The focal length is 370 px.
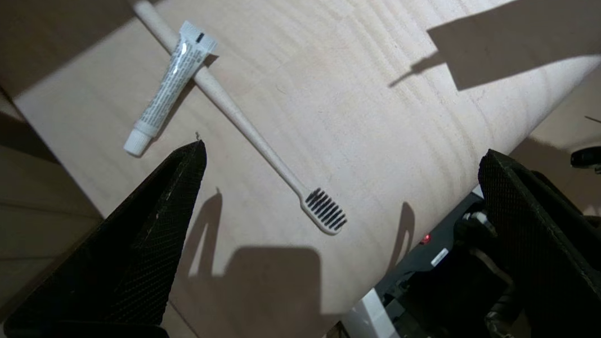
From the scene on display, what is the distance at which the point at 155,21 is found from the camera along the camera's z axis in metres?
0.21

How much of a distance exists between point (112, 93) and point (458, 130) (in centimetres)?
19.9

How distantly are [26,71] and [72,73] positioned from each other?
25 mm

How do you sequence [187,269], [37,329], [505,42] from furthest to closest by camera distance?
[505,42]
[187,269]
[37,329]

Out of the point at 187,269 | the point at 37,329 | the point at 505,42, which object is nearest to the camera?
the point at 37,329

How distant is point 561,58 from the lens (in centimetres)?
22.7

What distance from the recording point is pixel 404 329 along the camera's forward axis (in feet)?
2.27

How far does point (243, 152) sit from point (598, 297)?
165mm

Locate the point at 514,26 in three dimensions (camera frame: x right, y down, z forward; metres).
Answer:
(0.136, -0.091, 0.227)

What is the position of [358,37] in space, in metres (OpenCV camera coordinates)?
(0.035, -0.079, 0.220)

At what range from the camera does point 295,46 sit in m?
0.22

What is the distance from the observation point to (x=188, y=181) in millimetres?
109

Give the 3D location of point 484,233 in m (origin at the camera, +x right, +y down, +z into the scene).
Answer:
(0.401, 0.142, 0.781)

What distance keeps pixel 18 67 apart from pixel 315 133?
0.555 feet

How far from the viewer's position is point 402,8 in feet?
0.74

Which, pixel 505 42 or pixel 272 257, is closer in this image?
pixel 272 257

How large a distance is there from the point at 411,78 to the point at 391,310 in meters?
0.60

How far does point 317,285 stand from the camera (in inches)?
7.59

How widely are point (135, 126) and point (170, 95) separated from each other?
2.4 cm

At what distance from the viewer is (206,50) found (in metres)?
0.20

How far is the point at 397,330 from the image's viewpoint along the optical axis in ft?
2.26

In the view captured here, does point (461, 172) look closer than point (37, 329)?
No
